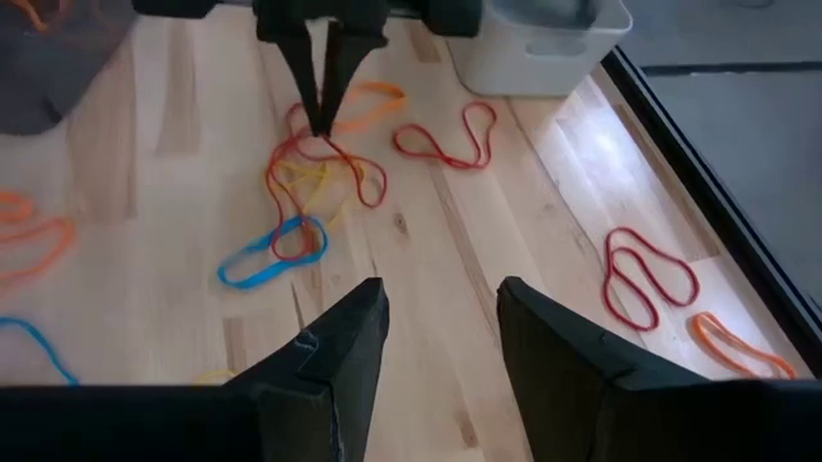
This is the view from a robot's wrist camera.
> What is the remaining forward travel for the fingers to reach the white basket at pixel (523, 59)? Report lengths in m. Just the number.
0.287
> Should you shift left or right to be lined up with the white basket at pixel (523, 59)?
right
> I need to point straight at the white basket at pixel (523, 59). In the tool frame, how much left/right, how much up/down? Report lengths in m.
0.088 to the right / 0.065 up
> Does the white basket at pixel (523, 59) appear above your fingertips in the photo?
yes
